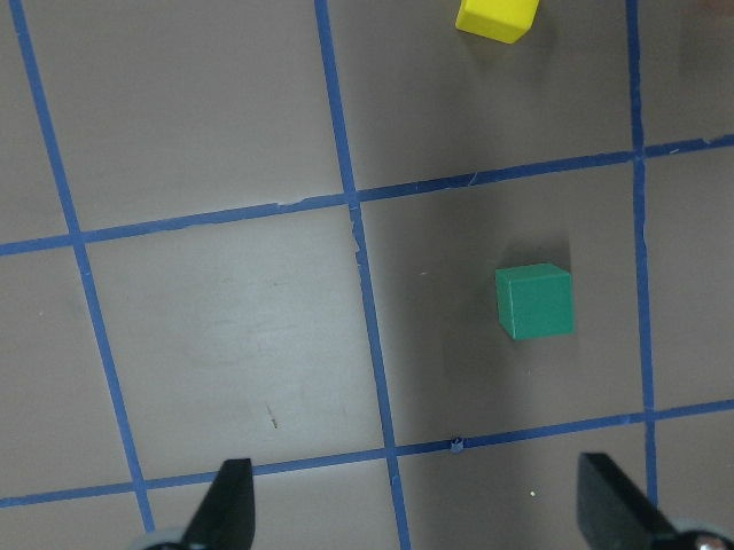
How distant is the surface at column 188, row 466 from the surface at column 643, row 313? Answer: Roughly 442 millimetres in a straight line.
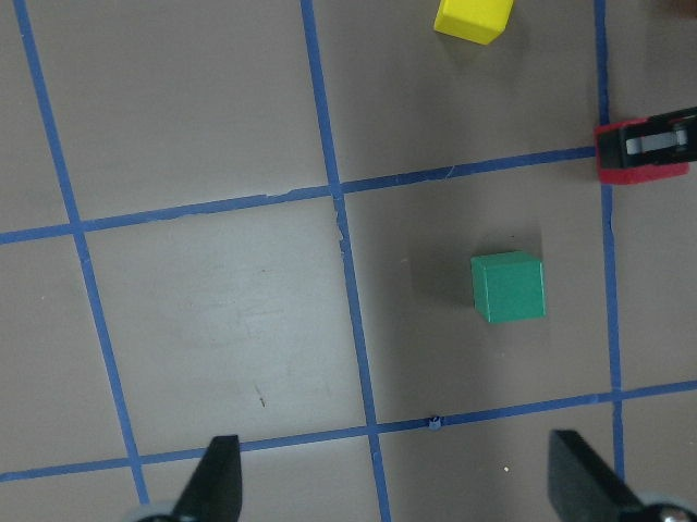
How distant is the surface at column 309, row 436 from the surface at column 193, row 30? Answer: Roughly 391 millimetres in a straight line.
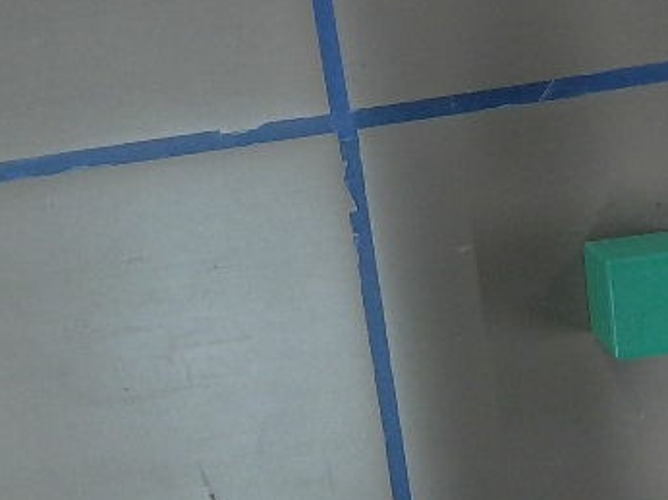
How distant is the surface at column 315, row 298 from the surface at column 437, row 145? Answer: Roughly 102 millimetres in a straight line.
